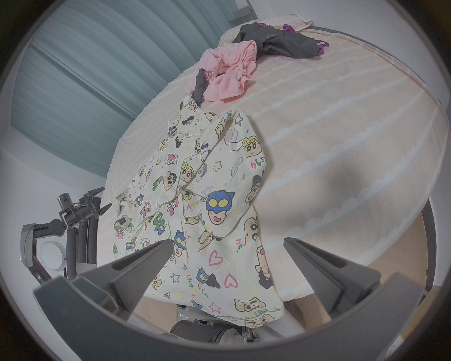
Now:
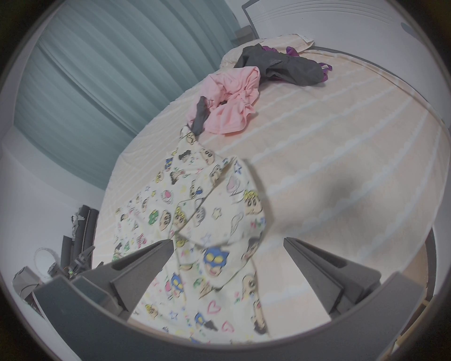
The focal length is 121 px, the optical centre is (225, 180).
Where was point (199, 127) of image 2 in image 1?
[199, 98]
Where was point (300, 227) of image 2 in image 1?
[298, 170]
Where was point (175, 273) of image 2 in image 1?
[178, 230]
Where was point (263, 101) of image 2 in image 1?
[260, 72]
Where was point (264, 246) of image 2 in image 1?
[264, 189]
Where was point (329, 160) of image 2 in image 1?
[322, 114]
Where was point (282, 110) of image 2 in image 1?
[278, 78]
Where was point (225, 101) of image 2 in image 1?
[224, 73]
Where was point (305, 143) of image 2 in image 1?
[300, 102]
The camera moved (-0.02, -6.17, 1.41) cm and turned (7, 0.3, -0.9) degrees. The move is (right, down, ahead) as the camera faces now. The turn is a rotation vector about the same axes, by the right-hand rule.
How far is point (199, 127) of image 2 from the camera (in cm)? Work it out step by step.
In image 1: (199, 98)
Lens distortion: too large to triangulate
Depth by eye ≈ 37.8 cm
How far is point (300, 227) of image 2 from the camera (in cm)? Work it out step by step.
In image 1: (298, 170)
Lens distortion: too large to triangulate
Depth by eye ≈ 15.2 cm
